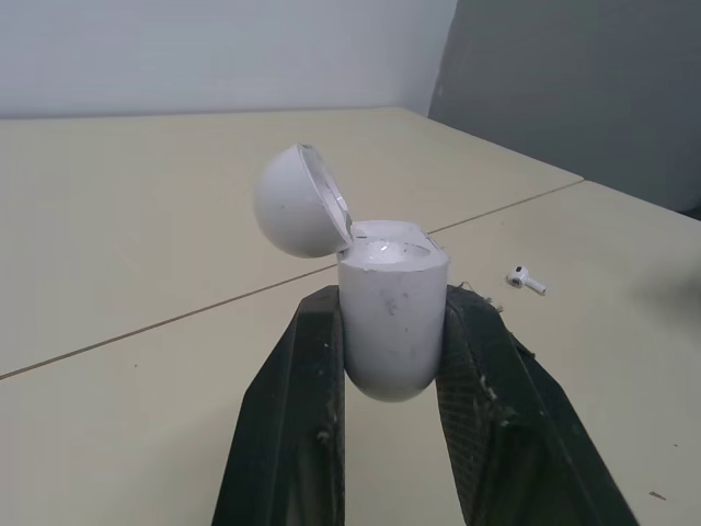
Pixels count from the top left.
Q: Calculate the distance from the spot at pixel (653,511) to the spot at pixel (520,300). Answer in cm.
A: Approx. 15.4cm.
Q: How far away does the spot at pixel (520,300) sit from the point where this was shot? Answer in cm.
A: Approx. 31.8cm.
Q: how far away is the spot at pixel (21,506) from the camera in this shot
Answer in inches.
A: Approx. 5.9in.
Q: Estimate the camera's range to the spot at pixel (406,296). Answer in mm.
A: Approx. 72mm.
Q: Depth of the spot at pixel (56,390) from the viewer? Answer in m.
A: Approx. 0.192m.
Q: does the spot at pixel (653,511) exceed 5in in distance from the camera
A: Yes.
